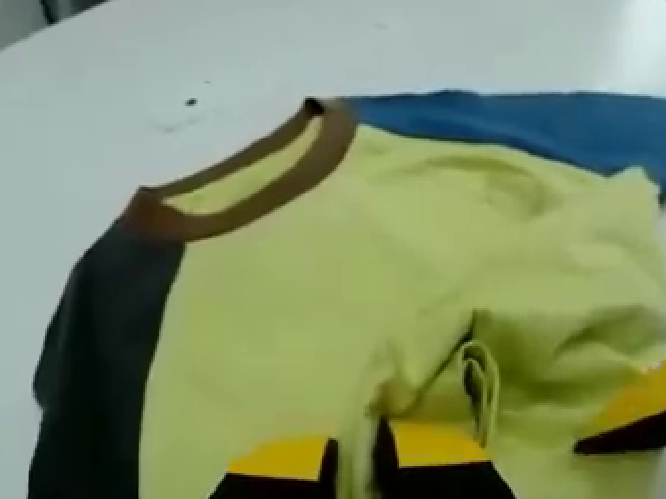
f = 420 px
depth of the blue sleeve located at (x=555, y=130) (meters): 0.245
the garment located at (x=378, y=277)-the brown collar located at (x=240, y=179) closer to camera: garment
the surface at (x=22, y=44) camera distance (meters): 0.513
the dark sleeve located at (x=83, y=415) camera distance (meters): 0.111
